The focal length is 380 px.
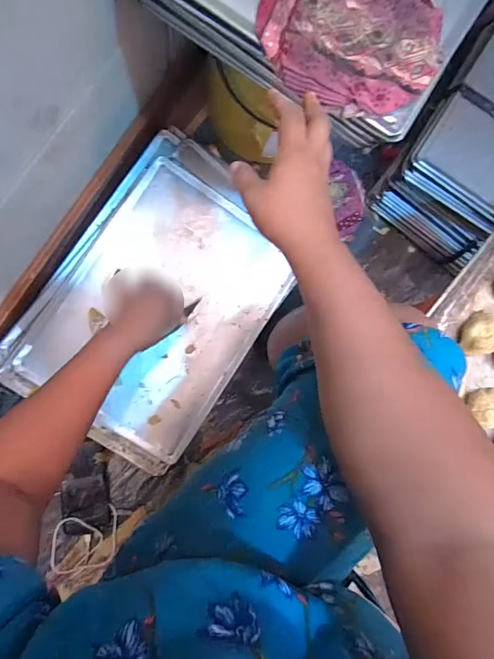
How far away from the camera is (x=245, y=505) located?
325mm

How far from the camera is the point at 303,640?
245mm

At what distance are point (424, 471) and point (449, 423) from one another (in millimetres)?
34

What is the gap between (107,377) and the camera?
43.0 centimetres

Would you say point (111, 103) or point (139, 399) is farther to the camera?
point (139, 399)

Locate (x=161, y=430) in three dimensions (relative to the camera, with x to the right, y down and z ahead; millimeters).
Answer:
(-154, 181, 665)

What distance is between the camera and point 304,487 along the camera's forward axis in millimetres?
308

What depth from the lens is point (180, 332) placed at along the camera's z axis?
0.67 m

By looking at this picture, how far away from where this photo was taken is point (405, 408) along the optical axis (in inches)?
9.57

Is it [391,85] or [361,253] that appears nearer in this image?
[391,85]

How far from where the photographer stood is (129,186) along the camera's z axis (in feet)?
2.21

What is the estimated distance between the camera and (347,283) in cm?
27.2

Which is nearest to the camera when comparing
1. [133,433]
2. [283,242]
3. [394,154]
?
[283,242]

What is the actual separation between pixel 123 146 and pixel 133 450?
20.99 inches

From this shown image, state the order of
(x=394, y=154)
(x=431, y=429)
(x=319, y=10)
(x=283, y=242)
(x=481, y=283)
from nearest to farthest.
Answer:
(x=431, y=429), (x=283, y=242), (x=319, y=10), (x=481, y=283), (x=394, y=154)

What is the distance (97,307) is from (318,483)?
49.7 cm

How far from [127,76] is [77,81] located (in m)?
0.11

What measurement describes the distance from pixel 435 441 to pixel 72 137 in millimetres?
556

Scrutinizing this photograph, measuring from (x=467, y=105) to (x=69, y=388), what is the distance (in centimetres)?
78.7

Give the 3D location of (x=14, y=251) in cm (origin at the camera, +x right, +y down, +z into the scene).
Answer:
(-33.9, -11.3, 52.8)

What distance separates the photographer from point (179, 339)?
668 millimetres

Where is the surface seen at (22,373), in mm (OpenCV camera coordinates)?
(-384, 75, 622)
